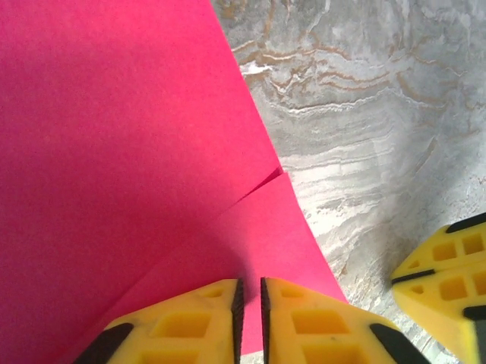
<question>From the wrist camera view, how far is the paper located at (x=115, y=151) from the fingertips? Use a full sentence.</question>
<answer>The gap from the gripper tips to the paper located at (x=115, y=151) is around 5.8 centimetres.</answer>
